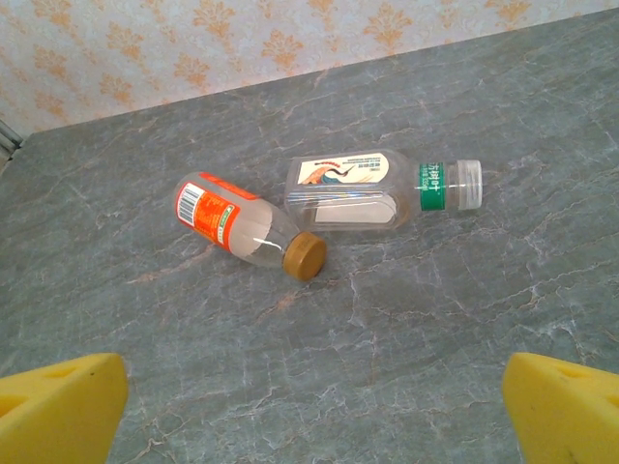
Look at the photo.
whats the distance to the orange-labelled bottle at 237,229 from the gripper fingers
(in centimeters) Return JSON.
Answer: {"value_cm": 24.5}
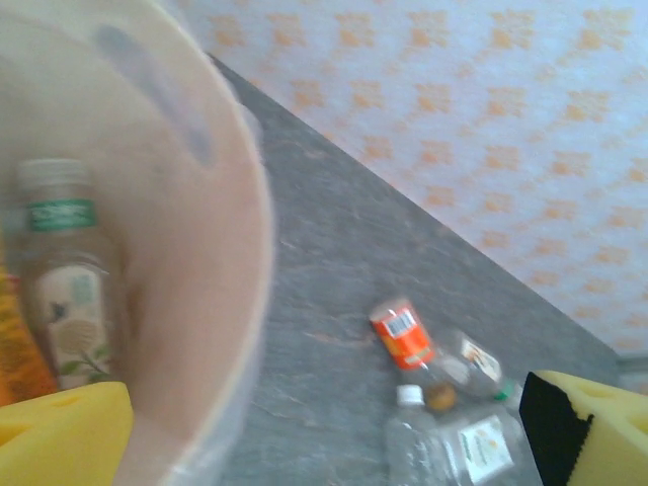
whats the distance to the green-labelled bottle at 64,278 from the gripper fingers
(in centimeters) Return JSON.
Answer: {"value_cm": 22.9}
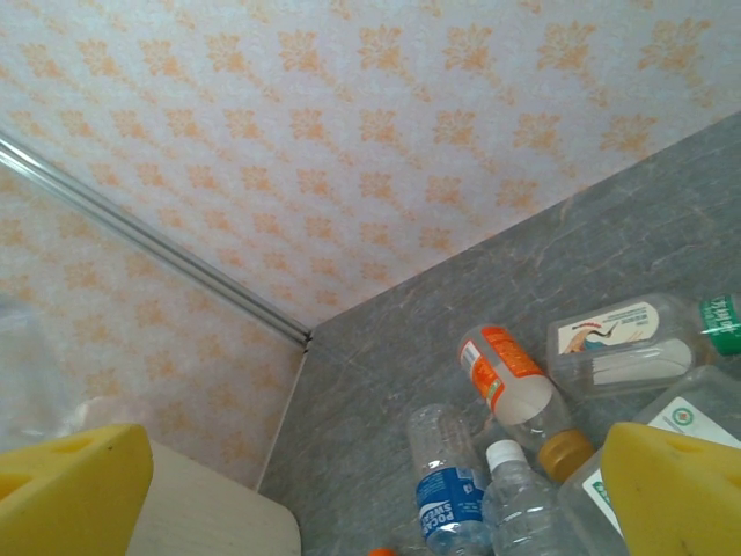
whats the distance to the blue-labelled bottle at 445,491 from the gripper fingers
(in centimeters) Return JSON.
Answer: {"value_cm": 31.8}
